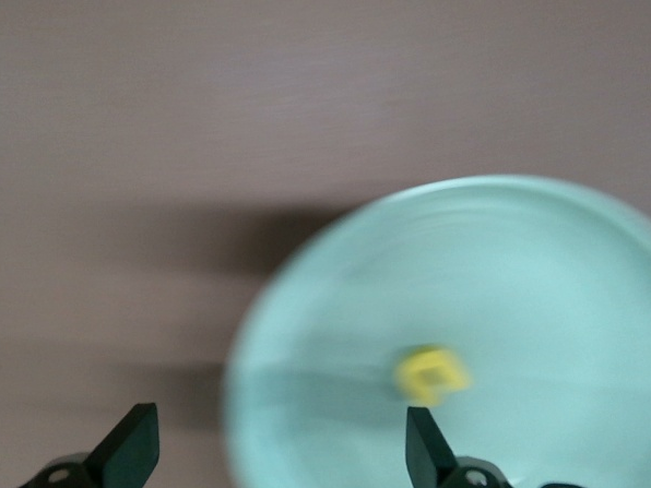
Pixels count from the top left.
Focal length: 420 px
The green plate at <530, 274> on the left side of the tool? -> nope
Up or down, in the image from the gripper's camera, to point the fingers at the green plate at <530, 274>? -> up
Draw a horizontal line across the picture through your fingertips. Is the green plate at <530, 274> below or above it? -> above
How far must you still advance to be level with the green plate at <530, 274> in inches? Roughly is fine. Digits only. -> 1
